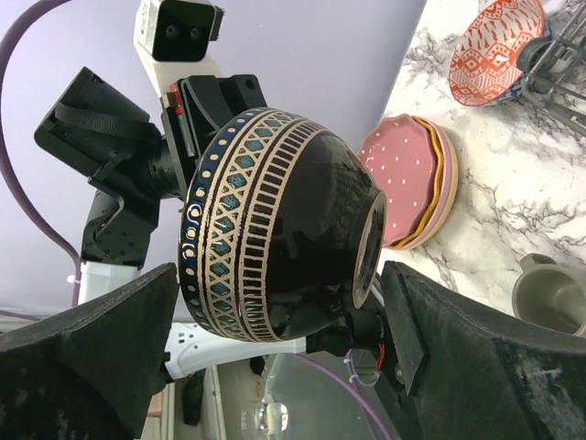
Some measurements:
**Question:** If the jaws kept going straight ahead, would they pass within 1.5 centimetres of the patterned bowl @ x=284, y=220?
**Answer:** no

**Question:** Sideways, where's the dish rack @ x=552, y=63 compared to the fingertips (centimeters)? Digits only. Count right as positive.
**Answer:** 23.0

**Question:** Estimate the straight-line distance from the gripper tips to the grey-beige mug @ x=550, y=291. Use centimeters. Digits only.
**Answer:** 31.3

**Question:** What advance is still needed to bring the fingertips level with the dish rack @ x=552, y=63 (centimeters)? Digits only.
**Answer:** 22.1

